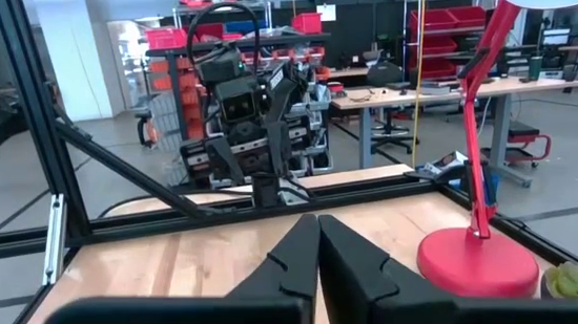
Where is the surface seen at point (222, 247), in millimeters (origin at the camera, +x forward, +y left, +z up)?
(578, 115, -148)

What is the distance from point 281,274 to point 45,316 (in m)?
0.536

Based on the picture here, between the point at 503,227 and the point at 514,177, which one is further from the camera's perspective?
the point at 514,177

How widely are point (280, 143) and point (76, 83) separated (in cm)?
534.7

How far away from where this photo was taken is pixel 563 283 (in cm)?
33.5

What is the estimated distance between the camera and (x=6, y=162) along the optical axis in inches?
161.36

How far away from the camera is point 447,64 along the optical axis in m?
4.578

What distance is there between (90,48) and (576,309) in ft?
18.523

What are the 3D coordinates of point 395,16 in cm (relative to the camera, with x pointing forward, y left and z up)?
(480.2, -149.0, 204.3)

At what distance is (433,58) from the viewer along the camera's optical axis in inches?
179.92

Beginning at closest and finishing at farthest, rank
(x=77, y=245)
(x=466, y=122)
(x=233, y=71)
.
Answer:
1. (x=233, y=71)
2. (x=466, y=122)
3. (x=77, y=245)

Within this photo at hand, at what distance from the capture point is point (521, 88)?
249.2 cm

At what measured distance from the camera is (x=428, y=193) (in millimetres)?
718

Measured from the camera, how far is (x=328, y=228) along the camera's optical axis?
93mm

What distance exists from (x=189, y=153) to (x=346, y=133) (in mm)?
3734

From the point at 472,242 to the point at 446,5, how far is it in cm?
557.6

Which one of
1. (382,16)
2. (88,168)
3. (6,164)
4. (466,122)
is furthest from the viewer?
(382,16)

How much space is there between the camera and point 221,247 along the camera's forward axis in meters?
0.578

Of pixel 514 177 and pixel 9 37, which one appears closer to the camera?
pixel 9 37

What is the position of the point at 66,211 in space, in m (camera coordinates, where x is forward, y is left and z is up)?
(0.579, 0.389, -0.086)

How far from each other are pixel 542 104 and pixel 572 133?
66.59 inches

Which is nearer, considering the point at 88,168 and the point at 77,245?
the point at 77,245

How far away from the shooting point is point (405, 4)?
476.0cm
